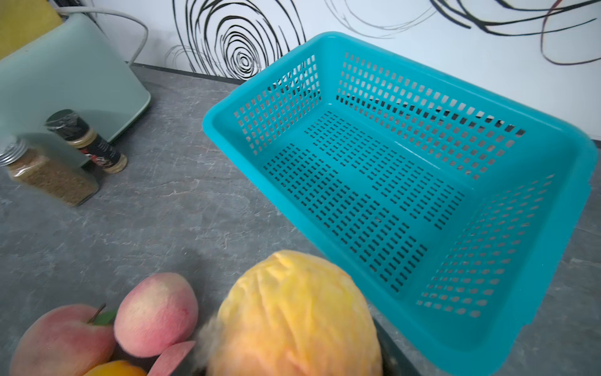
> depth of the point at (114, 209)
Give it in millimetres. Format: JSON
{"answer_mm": 350}
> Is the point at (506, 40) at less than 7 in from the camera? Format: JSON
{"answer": false}
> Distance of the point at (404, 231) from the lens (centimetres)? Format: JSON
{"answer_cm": 27.9}
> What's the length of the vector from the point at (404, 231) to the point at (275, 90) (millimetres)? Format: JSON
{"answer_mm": 267}
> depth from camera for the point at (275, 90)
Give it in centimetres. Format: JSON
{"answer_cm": 32.5}
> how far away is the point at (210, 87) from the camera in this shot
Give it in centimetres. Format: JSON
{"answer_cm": 48.2}
